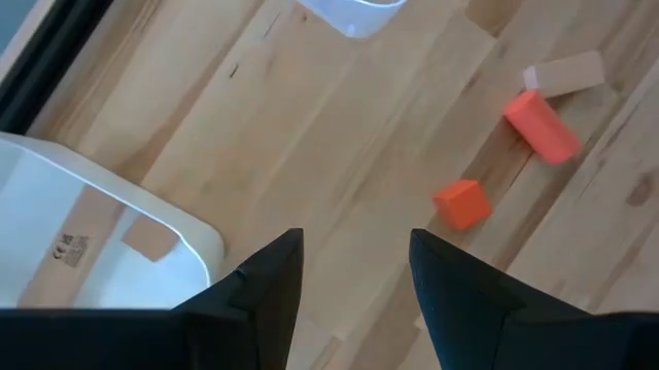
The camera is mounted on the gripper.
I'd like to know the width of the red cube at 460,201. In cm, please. About 4.4 cm across.
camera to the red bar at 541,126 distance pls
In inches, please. Depth: 10.7 in.
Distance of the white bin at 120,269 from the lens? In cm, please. 27.6 cm.
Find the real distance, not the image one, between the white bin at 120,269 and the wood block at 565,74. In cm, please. The distance is about 40.9 cm.
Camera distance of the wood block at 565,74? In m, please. 0.280 m from the camera.
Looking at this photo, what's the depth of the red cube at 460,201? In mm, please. Roughly 267 mm.
